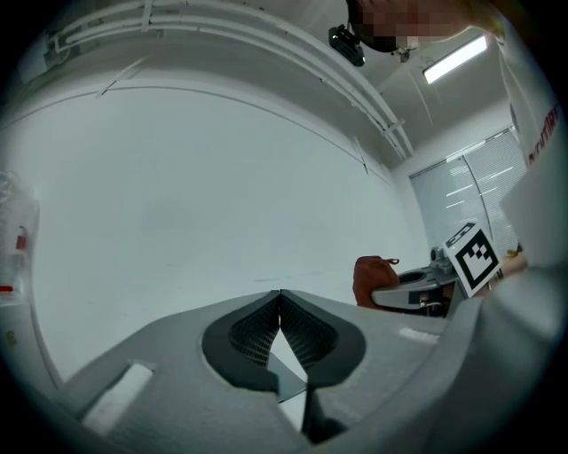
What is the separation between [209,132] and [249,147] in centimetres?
22.8

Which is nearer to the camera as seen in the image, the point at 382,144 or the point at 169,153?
the point at 169,153

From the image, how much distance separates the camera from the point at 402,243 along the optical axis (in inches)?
59.61

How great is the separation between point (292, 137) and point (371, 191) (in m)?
1.044

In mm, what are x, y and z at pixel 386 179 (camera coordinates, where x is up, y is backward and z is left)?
(765, -1849, -1718)

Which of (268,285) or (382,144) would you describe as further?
(382,144)

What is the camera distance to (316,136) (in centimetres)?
103.8

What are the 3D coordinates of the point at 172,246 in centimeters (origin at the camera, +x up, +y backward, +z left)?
(-7.2, -38.6, 38.5)

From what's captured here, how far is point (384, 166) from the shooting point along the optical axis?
2.117 meters

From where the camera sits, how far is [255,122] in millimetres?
730

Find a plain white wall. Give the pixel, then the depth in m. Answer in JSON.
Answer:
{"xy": [222, 195], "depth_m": 0.523}

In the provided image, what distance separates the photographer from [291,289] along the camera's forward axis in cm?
56.0

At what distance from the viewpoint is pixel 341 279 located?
725 mm

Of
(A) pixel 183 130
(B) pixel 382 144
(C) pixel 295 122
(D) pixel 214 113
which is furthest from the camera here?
(B) pixel 382 144

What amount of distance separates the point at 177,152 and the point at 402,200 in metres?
3.098

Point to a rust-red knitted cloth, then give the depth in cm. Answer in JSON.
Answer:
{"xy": [372, 277], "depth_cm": 18.6}

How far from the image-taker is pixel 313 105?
4.364 feet

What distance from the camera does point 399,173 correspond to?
2.051 metres

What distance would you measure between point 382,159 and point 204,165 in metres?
3.198
